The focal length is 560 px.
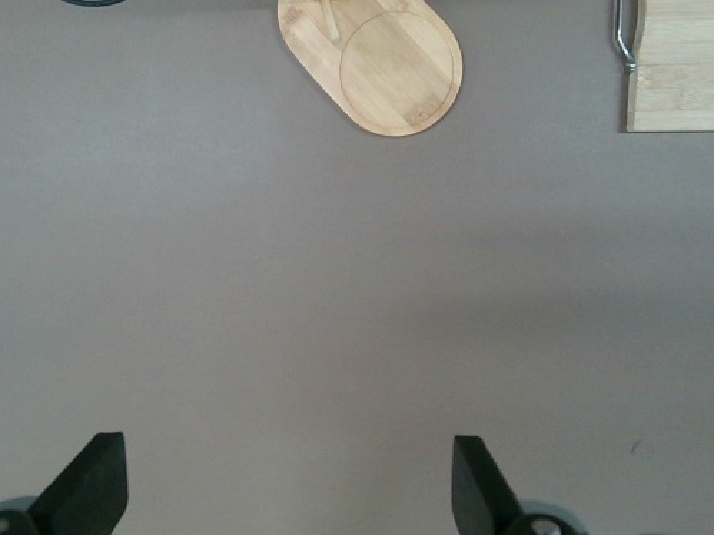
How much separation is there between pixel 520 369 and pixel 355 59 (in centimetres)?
39.1

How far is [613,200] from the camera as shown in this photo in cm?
61.9

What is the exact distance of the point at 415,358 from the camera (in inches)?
25.35

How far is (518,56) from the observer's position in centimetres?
59.3

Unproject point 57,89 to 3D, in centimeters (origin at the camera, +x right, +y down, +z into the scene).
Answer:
(-33.2, -19.8, 58.9)

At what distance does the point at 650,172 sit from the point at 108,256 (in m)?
0.610

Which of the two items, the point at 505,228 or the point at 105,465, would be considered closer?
the point at 105,465

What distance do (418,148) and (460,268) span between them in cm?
14.1

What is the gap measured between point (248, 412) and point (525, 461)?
0.331 m

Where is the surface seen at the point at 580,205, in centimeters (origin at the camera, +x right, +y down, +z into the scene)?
(24.3, -6.8, 61.9)

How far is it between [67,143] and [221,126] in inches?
6.91

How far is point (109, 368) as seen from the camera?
0.640m

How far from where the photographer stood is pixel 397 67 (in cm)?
58.2

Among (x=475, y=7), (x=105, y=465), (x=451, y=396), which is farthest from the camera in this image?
(x=451, y=396)

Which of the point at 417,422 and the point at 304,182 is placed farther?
the point at 417,422

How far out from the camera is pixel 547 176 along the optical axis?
614 millimetres

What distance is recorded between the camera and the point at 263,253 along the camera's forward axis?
0.622m

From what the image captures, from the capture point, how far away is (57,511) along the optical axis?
11.2cm

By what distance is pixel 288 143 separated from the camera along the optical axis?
60.4 cm

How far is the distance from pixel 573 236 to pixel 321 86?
0.321m

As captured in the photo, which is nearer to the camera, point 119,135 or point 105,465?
point 105,465

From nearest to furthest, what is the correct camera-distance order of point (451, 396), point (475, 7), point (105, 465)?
point (105, 465)
point (475, 7)
point (451, 396)

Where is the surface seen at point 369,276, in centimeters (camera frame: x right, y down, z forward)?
(1.4, 1.0, 62.8)
